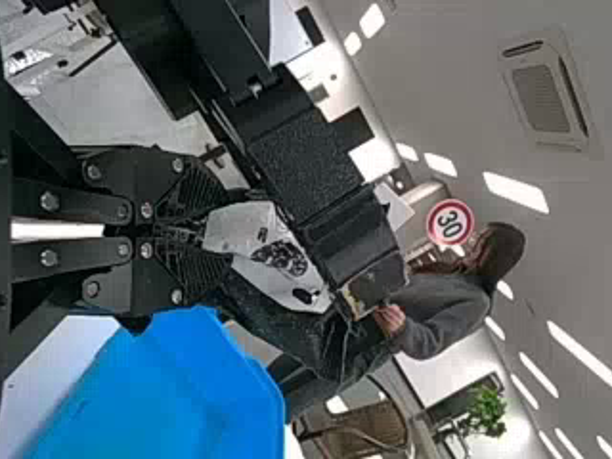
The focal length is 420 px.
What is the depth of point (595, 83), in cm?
262.6
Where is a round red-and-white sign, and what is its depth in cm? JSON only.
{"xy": [452, 218], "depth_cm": 397.2}
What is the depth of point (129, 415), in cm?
38.1
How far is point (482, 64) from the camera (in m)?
3.72
